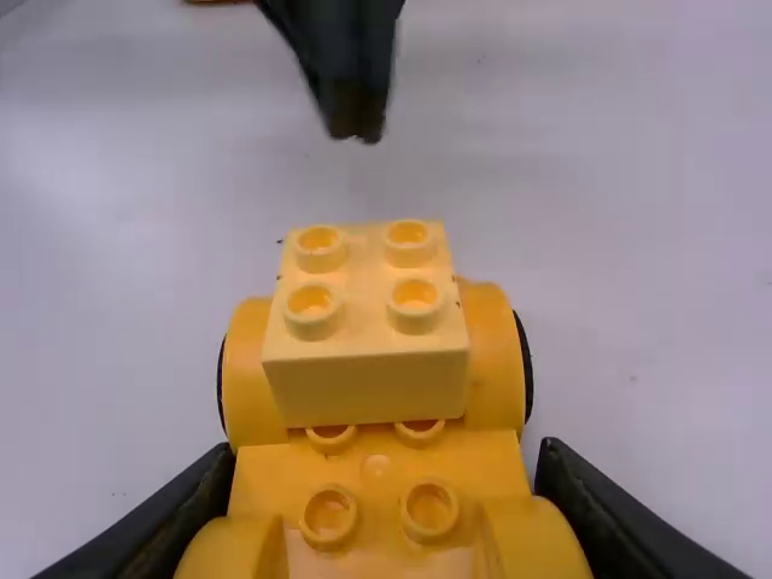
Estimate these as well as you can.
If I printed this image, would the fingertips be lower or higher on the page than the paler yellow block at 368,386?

lower

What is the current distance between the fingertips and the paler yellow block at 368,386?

0.030m

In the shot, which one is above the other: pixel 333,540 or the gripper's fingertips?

the gripper's fingertips

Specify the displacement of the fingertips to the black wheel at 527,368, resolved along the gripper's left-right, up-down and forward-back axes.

right: 0.027m / up: 0.019m / forward: 0.008m

